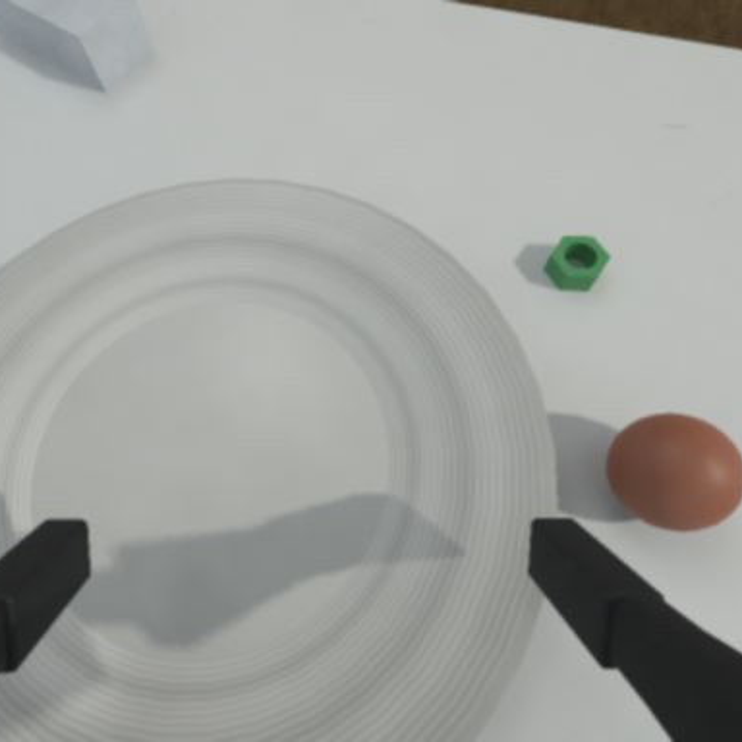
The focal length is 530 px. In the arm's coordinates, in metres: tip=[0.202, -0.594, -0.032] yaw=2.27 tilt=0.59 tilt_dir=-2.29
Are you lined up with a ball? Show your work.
Ball: at (677, 472)
Going straight down, the gripper lands at: (322, 562)
Offset right in the picture: about 0.084 m
Offset up in the picture: about 0.016 m
Picture right, in the arm's axes = (cos(yaw), sin(yaw)) = (cos(2.27), sin(2.27)) = (-0.644, 0.765)
Picture up, in the arm's axes = (-sin(yaw), cos(yaw)) = (-0.765, -0.644)
Move = offset right * picture right + offset up * picture up = 0.084 * (-0.644, 0.765) + 0.016 * (-0.765, -0.644) = (-0.066, 0.054) m
Goal = tip + move = (0.202, -0.594) + (-0.066, 0.054) = (0.136, -0.540) m
Length of the move = sqrt((-0.066)^2 + 0.054^2) = 0.085 m
Lined up (within 0.02 m)? 0.085 >= 0.02, so no
